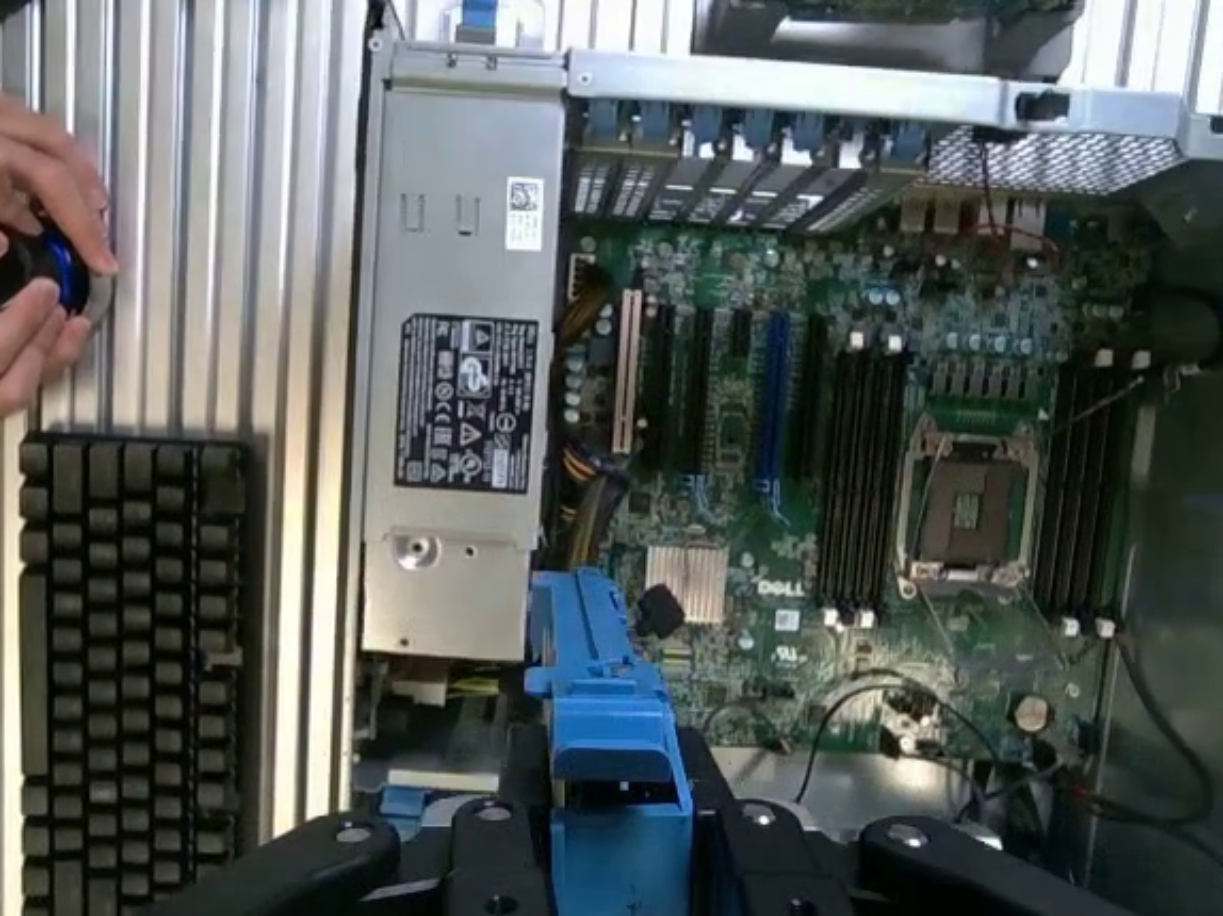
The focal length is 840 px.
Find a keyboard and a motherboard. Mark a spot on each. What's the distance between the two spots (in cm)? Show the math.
Keyboard: at (137, 659), depth ≈ 45.7 cm
Motherboard: at (866, 433), depth ≈ 46.4 cm
Difference in the image plane ≈ 42.0 cm
Depth difference = 46.4 − 45.7 = 0.7 cm
Straight-line distance = √(difference in the image plane² + depth difference²) = √(42.0² + 0.7²) = 42.0 cm
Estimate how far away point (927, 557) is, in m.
0.47
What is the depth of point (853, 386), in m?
0.46
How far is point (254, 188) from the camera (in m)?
0.47
